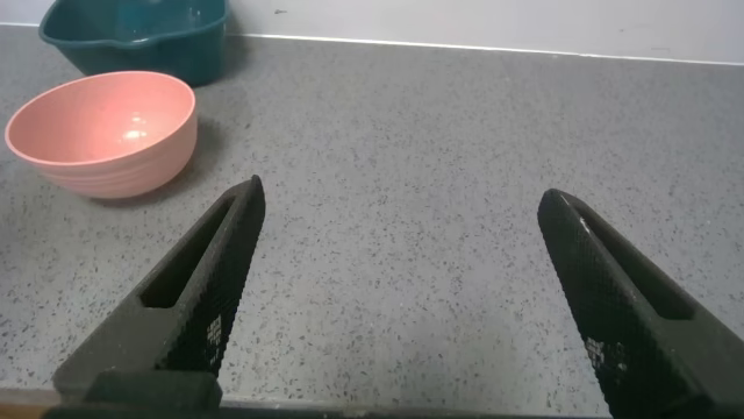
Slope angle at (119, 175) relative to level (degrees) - 74 deg
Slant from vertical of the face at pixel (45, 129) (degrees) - 26 deg
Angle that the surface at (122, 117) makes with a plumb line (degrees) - 33 deg
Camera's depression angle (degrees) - 46 deg
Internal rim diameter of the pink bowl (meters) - 0.14 m
